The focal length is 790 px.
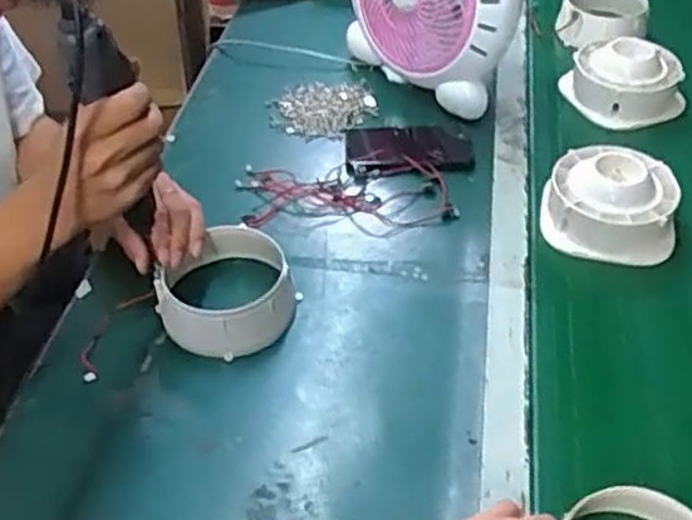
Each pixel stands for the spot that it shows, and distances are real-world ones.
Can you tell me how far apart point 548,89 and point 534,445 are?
1.882 feet

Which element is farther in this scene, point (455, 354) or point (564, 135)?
point (564, 135)

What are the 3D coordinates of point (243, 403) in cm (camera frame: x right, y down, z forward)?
(-8.9, 12.4, 69.0)

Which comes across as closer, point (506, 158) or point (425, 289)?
point (425, 289)

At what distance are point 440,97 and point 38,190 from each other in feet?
1.81

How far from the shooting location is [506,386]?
0.69m

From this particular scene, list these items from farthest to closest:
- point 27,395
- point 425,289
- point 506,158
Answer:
point 506,158, point 425,289, point 27,395

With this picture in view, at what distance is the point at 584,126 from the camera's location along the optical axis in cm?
104.2

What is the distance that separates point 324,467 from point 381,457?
47 millimetres

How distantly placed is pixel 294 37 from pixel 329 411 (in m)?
0.64

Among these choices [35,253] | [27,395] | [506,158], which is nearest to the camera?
[35,253]

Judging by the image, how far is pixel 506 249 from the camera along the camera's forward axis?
0.81 metres

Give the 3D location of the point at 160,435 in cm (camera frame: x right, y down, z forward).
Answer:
(-15.6, 14.7, 67.0)

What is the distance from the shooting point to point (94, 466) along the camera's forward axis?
2.135 feet

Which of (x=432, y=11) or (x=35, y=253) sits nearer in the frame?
(x=35, y=253)

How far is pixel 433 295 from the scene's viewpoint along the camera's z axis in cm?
77.8

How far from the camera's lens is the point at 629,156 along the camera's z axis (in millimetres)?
849

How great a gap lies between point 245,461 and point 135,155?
25.9 cm

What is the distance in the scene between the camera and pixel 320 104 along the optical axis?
101.4 cm

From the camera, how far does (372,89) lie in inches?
41.48

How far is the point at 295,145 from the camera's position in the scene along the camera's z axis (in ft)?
3.17

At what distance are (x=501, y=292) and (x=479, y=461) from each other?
0.629 feet

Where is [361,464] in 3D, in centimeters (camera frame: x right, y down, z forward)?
(1.2, 16.6, 65.2)
